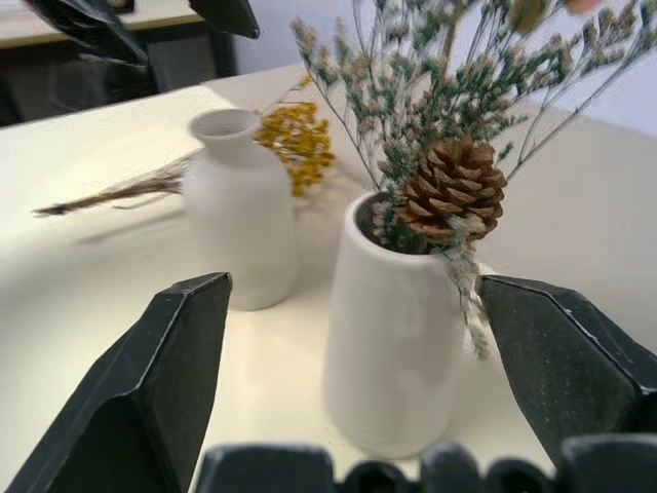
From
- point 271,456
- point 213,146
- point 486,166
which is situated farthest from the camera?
point 213,146

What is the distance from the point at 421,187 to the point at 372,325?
71mm

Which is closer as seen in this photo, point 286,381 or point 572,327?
point 572,327

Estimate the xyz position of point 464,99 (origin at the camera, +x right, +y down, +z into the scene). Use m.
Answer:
(0.052, -0.054, 0.149)

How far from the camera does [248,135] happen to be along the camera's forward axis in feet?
0.848

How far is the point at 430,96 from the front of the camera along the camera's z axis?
150 mm

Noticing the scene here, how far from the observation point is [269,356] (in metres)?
0.292

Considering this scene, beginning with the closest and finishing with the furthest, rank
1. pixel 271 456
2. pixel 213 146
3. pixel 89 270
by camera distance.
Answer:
pixel 271 456 < pixel 213 146 < pixel 89 270

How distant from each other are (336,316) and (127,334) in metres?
0.152

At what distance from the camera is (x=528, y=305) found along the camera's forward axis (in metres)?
0.081

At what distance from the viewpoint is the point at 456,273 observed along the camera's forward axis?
0.556 feet

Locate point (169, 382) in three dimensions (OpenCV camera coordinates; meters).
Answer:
(-0.024, 0.022, 0.064)

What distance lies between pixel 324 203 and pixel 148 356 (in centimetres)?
38.7

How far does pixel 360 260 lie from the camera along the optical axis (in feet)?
0.590

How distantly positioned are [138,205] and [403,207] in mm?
367

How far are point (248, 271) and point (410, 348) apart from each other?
0.148 meters

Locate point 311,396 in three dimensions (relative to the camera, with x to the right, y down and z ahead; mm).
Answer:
(-8, 100, 267)

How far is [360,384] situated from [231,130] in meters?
0.185

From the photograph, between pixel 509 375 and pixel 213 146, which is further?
pixel 213 146

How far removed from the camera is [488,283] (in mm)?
99

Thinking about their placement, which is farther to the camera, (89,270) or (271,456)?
(89,270)

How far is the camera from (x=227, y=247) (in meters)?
0.283

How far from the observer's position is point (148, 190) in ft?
1.349
